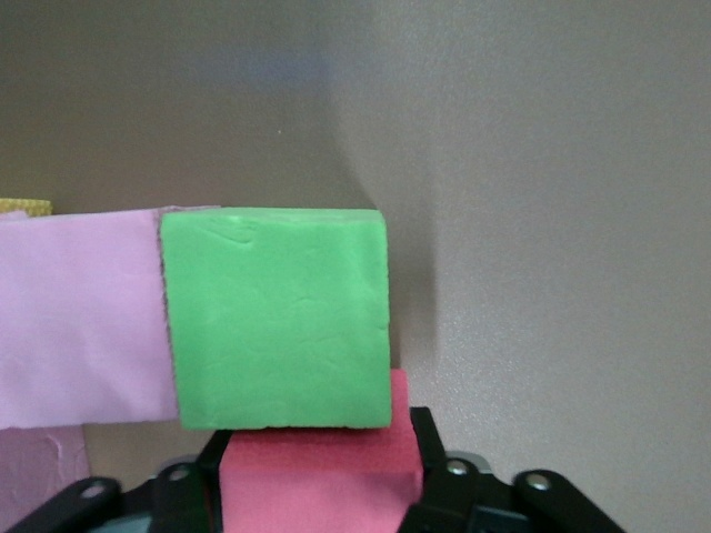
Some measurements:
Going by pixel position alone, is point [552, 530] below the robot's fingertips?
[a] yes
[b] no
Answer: a
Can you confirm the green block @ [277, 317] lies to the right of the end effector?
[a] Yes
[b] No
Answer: b
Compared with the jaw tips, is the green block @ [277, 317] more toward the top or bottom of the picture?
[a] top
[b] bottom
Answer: a
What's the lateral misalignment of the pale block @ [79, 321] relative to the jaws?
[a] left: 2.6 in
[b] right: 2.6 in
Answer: a
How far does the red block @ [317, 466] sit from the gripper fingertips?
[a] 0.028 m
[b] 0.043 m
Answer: b
